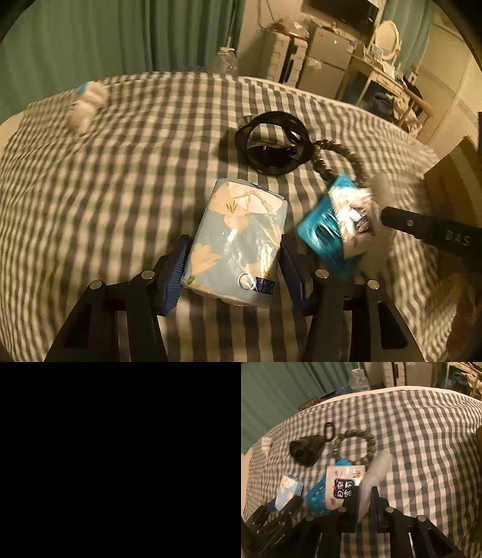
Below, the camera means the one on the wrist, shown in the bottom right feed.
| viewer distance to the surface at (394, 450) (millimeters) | 153 |
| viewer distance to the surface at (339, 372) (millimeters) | 1292 |
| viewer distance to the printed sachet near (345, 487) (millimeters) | 131 |
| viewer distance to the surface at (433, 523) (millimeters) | 97 |
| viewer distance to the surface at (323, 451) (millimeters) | 192 |
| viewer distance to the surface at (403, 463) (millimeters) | 141 |
